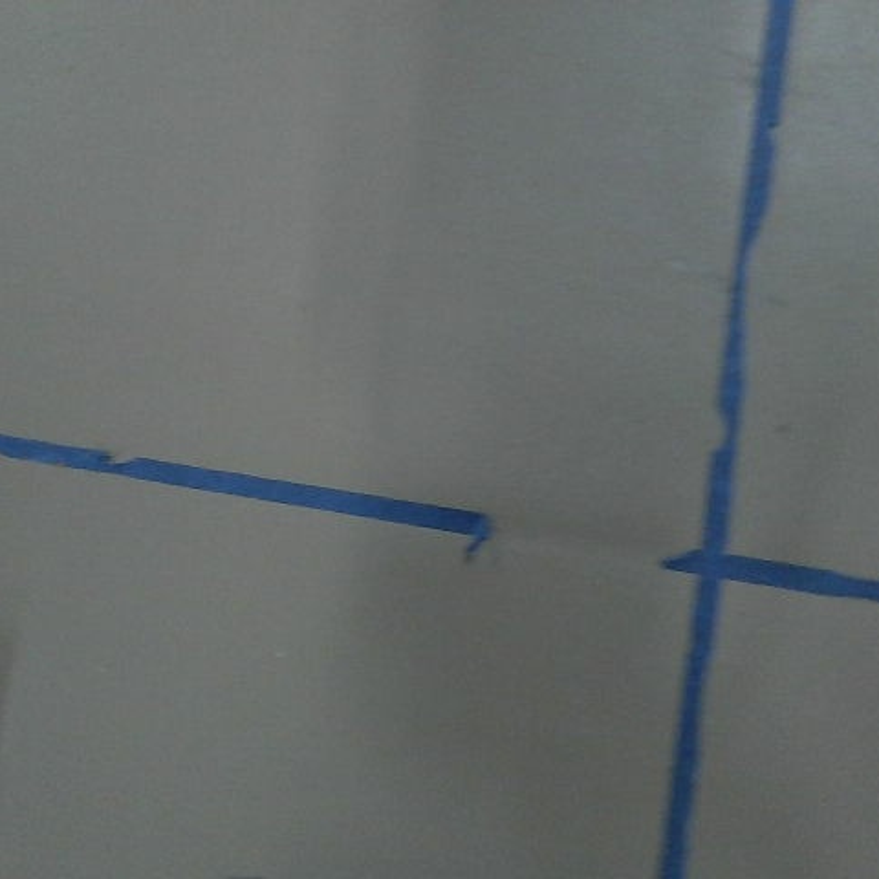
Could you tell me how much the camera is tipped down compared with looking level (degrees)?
78 deg
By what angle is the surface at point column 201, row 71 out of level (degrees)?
0 deg
